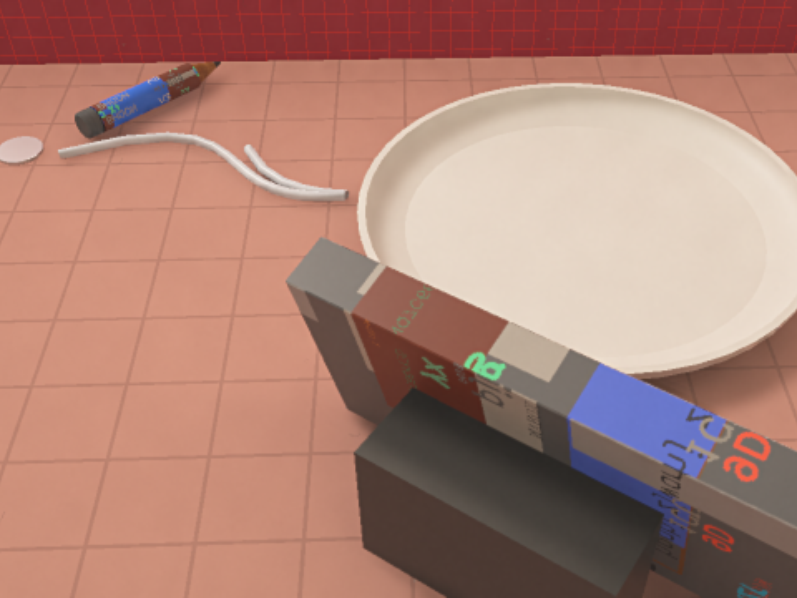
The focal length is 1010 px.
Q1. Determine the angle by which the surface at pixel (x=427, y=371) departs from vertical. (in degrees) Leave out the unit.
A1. 15

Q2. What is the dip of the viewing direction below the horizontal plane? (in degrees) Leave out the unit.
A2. 43

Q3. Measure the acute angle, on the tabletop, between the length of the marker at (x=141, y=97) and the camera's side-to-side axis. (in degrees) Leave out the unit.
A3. 45

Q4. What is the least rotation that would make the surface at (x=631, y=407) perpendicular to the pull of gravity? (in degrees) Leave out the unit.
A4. 15

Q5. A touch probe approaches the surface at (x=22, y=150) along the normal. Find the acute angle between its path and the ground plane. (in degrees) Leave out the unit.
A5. 89

